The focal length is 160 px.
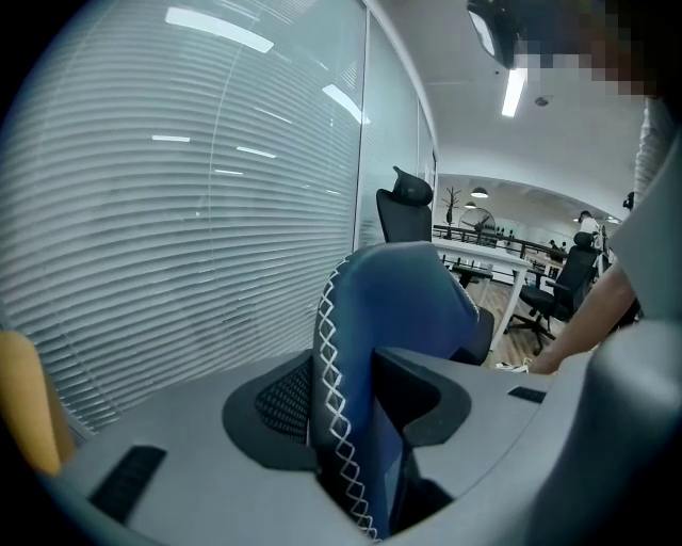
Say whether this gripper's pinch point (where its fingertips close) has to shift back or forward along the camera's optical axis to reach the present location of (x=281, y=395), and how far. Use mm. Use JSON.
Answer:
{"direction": "back", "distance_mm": 43}

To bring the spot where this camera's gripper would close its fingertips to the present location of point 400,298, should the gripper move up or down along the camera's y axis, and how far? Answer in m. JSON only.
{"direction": "up", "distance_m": 0.031}

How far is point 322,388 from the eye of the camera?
3.18 inches

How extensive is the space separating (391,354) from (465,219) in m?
3.806

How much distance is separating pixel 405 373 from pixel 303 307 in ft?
1.589

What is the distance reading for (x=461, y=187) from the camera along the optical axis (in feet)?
8.696

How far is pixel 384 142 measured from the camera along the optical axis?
716 millimetres

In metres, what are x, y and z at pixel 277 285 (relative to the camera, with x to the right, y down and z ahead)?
(-0.176, 0.037, 0.427)

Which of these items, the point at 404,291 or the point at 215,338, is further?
the point at 215,338

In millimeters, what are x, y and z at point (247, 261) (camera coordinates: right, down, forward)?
(-219, -24, 345)

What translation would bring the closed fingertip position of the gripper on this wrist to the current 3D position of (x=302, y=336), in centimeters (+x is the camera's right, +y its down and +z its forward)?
(-14.9, 18.0, 43.9)

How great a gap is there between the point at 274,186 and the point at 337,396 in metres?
0.424

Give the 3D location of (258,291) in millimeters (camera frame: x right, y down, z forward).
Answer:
(-212, 50, 383)

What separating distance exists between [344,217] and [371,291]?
546 mm

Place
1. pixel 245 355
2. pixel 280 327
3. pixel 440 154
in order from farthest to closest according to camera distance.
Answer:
pixel 440 154, pixel 280 327, pixel 245 355

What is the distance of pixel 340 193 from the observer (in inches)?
21.81

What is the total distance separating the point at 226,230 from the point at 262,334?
29.1 cm

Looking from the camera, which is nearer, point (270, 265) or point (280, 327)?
point (270, 265)

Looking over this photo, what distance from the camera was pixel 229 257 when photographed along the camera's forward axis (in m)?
0.309

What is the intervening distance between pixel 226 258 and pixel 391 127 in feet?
3.652

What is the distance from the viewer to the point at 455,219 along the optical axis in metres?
2.867

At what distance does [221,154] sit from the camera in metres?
0.232

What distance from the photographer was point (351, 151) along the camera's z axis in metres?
0.542

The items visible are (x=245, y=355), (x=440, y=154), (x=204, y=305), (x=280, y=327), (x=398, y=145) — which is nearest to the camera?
(x=204, y=305)

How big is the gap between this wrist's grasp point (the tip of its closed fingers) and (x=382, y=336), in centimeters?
2.3

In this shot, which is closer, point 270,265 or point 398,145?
point 270,265

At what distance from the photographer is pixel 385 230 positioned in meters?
0.672
